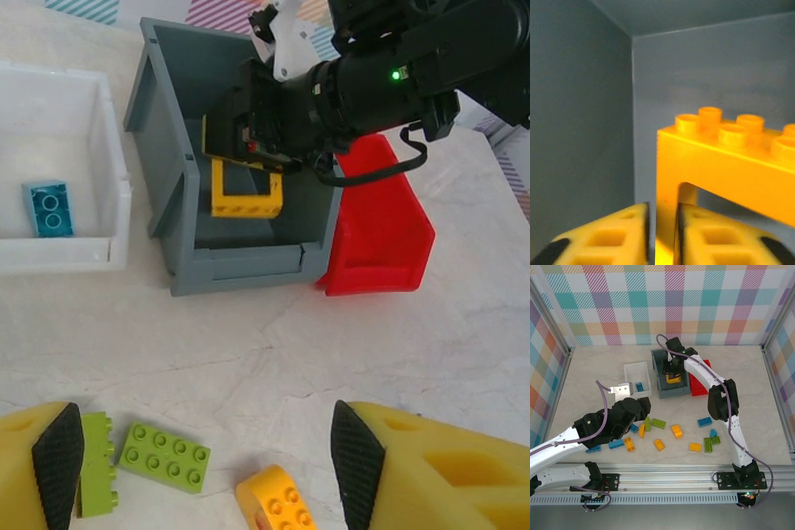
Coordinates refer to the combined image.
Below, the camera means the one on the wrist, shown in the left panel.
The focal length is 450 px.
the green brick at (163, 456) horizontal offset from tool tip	Left 3.0 centimeters
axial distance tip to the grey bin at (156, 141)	35.8 centimeters
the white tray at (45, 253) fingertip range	28.7 centimeters
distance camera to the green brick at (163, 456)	32.4 centimeters
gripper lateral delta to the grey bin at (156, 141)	Left 4.5 centimeters
